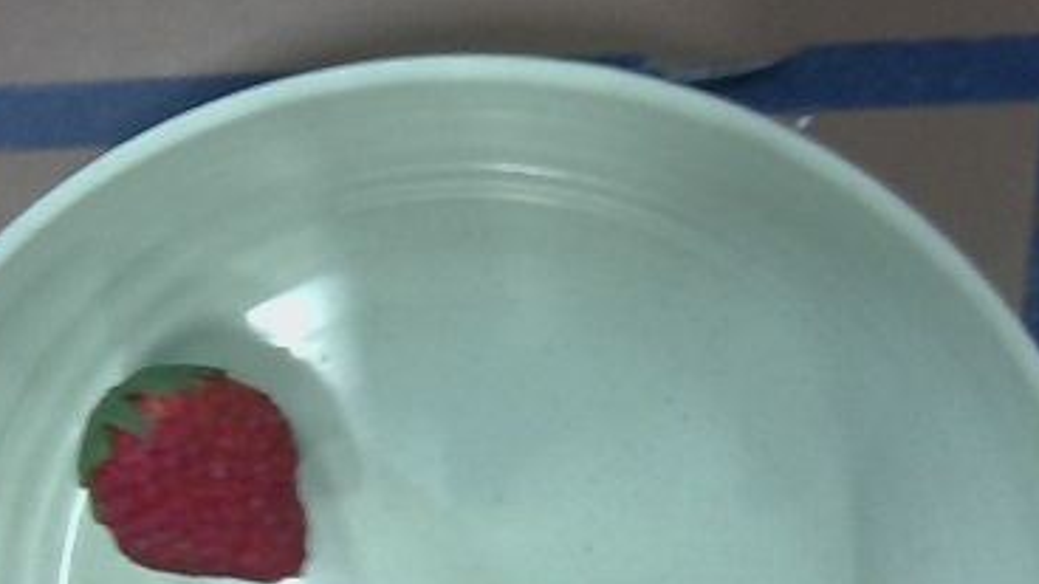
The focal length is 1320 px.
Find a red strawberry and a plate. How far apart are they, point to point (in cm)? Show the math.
Red strawberry: pixel (190, 458), depth ≈ 19.6 cm
Plate: pixel (628, 376), depth ≈ 20.2 cm
Gap in the image plane ≈ 6.7 cm
Depth gap = 20.2 − 19.6 = 0.6 cm
Distance = √(gap in the image plane² + depth gap²) = √(6.7² + 0.6²) = 6.7 cm
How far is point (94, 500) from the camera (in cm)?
20.2
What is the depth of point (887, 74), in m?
0.192
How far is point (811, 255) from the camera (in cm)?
18.4
